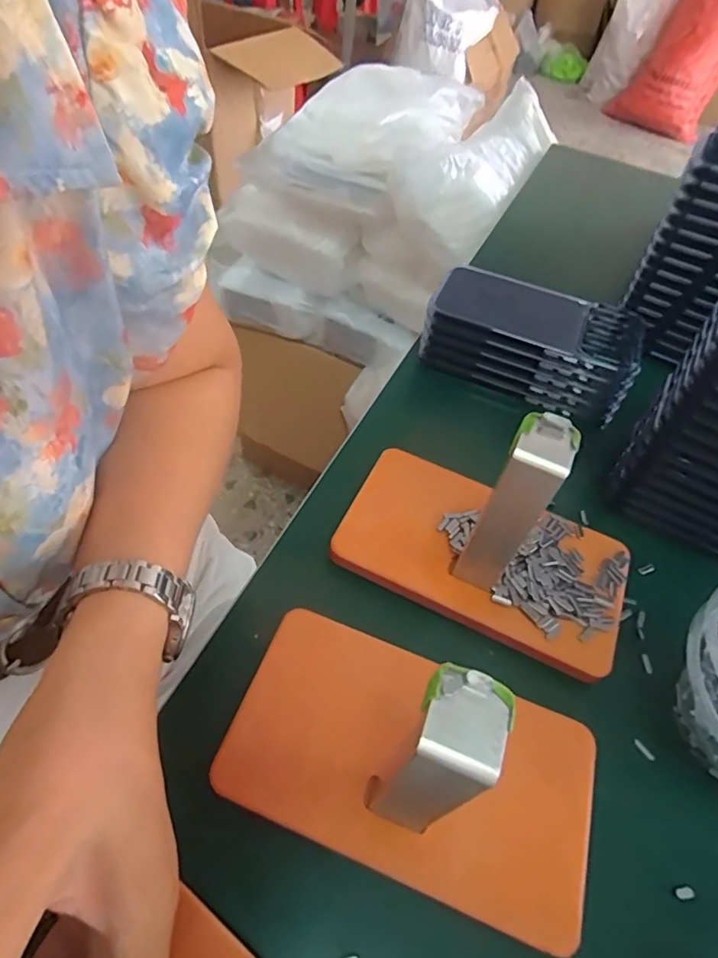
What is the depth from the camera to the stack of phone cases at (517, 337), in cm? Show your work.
Opposite edges: (426, 315), (638, 374)
Physical size across the line of sight ≈ 18.3 cm
Apparent size = √((638 - 426)² + (374 - 315)²) = 220 px
Focal length ≈ 560 px
Depth = focal length × physical size / apparent size = 560 × 18.3 / 220 = 46.6 cm
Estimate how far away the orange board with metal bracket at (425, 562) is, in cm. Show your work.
Opposite edges: (347, 509), (618, 639)
Physical size across the line of sight ≈ 16.8 cm
Apparent size = √((618 - 347)² + (639 - 509)²) = 301 px
Depth = focal length × physical size / apparent size = 560 × 16.8 / 301 = 31.3 cm
